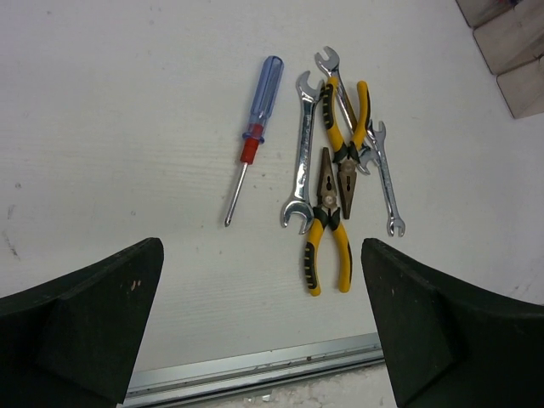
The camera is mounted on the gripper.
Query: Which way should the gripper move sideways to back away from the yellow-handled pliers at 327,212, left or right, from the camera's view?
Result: Left.
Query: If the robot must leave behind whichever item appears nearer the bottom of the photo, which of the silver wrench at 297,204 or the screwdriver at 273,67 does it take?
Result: The screwdriver.
